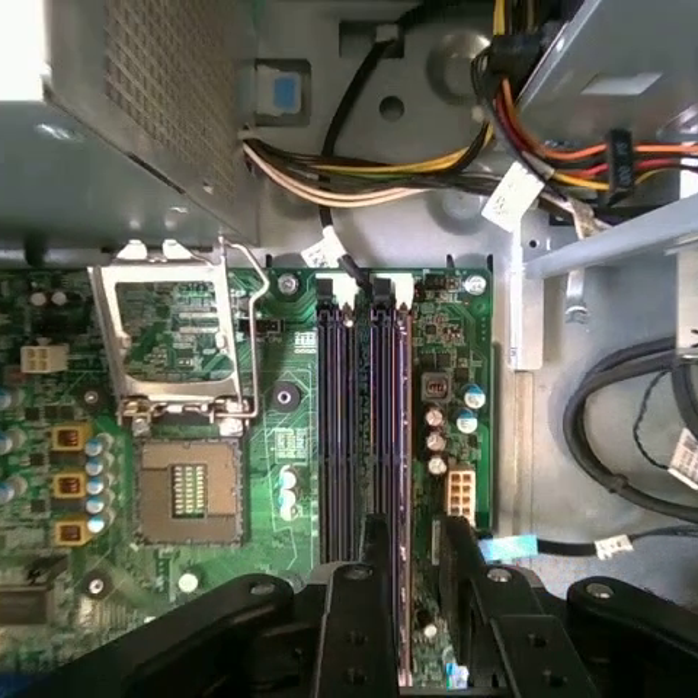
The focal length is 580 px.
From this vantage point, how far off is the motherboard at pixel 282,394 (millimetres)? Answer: About 223 millimetres.
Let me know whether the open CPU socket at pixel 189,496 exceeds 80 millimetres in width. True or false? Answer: False.
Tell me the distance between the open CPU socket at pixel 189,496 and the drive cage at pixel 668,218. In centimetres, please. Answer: Estimated: 19.0 centimetres.
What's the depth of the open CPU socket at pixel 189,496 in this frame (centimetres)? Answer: It's about 22.4 centimetres away.
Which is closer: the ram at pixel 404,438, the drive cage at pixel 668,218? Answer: The closer one is the drive cage.
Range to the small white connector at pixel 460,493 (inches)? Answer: Roughly 8.5 inches from the viewpoint.
